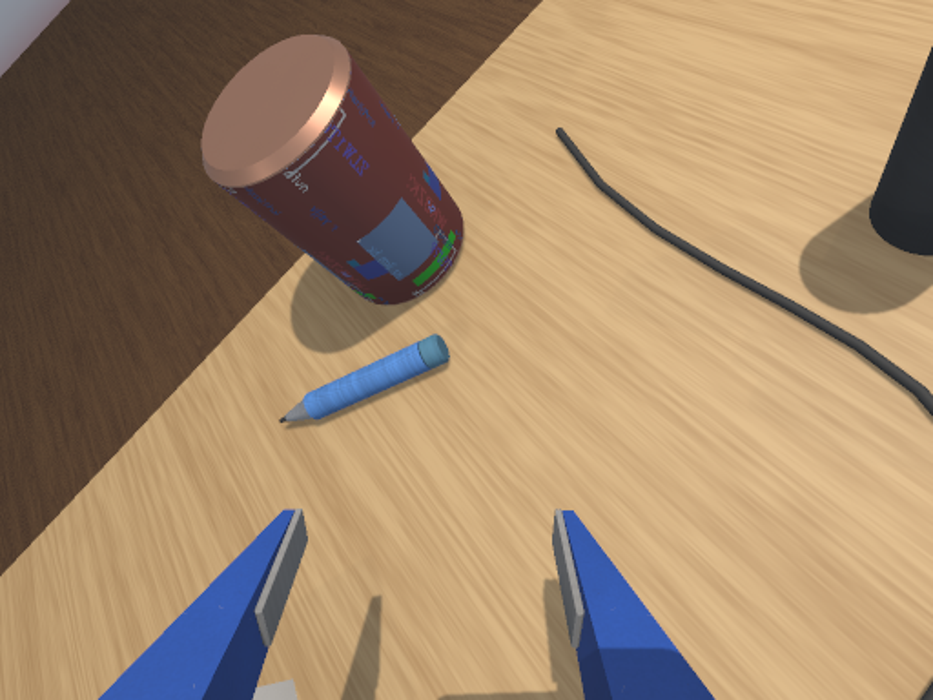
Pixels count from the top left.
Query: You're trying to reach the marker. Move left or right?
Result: left
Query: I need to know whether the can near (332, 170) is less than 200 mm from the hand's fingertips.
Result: yes
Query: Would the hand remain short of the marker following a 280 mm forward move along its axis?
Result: no
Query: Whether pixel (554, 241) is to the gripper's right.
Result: yes
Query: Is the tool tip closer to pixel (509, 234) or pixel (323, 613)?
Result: pixel (323, 613)
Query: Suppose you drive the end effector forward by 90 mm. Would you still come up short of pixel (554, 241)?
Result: yes
